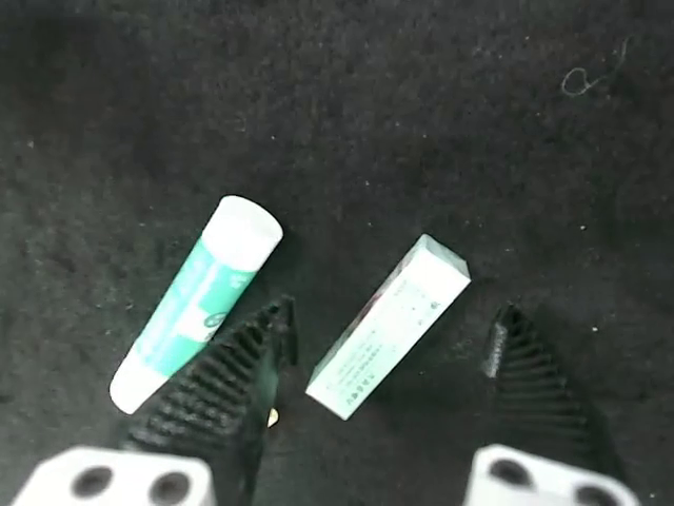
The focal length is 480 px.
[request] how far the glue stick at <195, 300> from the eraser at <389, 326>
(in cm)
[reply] 6.0 centimeters
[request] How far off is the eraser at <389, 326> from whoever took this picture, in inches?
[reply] 5.4 inches
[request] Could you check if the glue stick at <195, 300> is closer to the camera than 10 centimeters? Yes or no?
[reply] no
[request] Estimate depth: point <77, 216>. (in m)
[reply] 0.165 meters
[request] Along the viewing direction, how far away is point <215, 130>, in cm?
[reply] 14.5 centimeters
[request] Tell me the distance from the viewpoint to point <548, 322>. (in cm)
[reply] 14.5 centimeters
